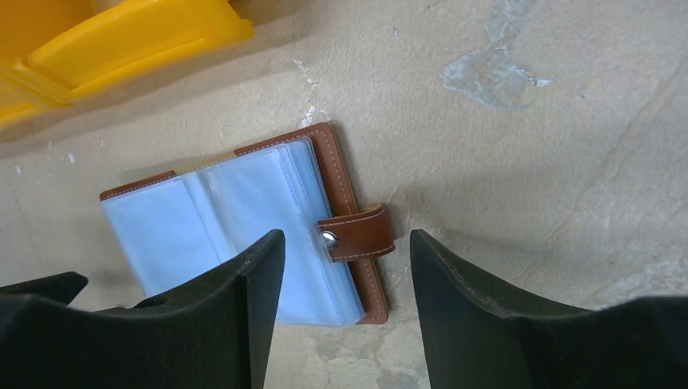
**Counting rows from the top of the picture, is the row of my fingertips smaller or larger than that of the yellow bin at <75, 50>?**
larger

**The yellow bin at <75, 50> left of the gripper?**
yes

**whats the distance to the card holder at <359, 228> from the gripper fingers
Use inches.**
0.3 inches

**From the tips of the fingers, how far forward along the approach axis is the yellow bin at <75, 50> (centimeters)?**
6.1 centimeters

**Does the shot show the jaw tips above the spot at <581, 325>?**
yes

